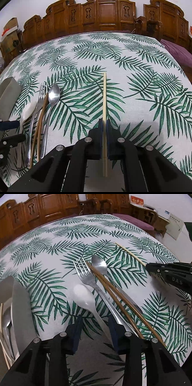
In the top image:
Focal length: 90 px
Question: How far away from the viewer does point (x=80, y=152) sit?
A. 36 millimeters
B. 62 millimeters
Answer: B

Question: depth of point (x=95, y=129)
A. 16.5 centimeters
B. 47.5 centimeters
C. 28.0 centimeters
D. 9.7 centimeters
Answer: D

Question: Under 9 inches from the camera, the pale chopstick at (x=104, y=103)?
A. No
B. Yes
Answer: B

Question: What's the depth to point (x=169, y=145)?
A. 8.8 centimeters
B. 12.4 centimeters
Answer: A

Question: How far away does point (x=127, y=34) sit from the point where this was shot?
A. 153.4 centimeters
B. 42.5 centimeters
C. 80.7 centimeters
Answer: B

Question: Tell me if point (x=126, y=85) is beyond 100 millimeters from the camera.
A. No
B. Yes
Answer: B

